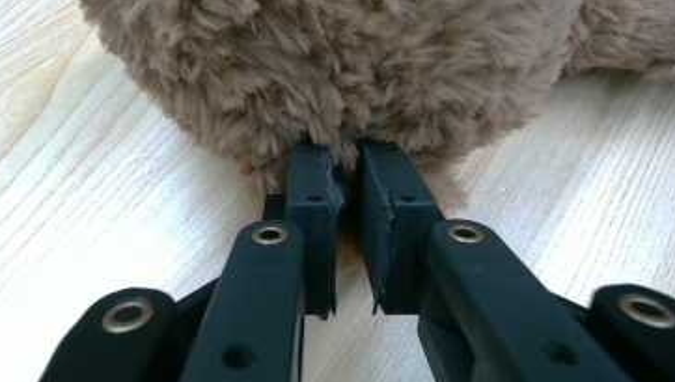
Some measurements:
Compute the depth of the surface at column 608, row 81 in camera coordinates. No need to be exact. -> 7 inches
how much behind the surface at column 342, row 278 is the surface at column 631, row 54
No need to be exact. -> 1 inch
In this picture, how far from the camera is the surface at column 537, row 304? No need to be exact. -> 2 inches
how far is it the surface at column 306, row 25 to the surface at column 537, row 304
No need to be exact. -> 3 inches
